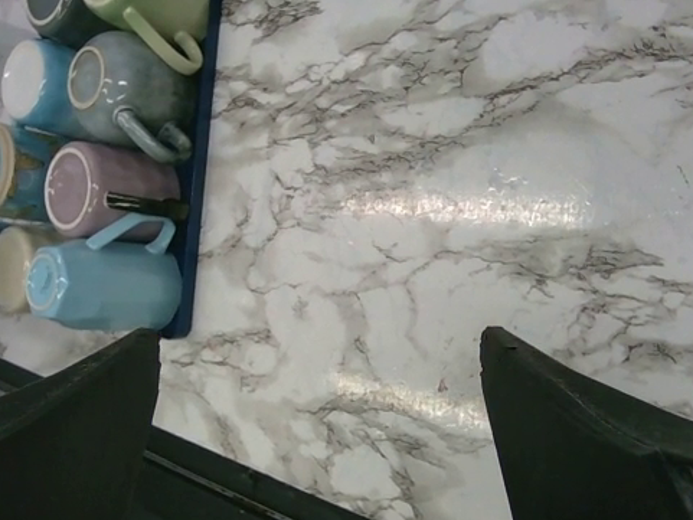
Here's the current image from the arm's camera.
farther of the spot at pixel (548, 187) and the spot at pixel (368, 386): the spot at pixel (368, 386)
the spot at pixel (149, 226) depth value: 49.3cm
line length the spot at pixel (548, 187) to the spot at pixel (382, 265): 12.5cm
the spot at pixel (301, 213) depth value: 45.1cm
